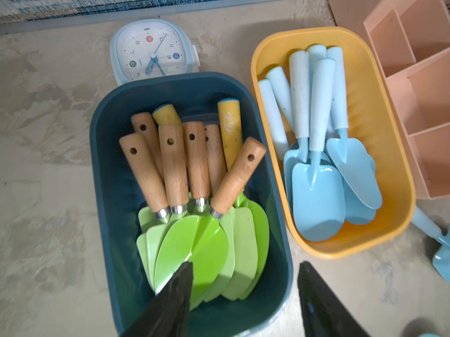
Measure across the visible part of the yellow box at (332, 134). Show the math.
True span ≈ 24.6 cm
Edge pixels: (304, 29), (363, 250)
Span in the image = sqrt((363 - 304)^2 + (250 - 29)^2) = 229 px
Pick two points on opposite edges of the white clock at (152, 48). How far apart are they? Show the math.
True span ≈ 9.2 cm
Edge pixels: (110, 56), (191, 42)
Span in the image = sqrt((191 - 110)^2 + (56 - 42)^2) = 82 px
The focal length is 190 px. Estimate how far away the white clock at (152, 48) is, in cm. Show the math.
Distance from the camera = focal length * true span / span in the image = 190 * 9.2 / 82 = 21.3 cm
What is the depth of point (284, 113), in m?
0.250
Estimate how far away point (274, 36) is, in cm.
21.6
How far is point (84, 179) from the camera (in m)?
0.226
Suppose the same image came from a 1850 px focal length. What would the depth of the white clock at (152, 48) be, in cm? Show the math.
Distance from the camera = focal length * true span / span in the image = 1850 * 9.2 / 82 = 207.6 cm
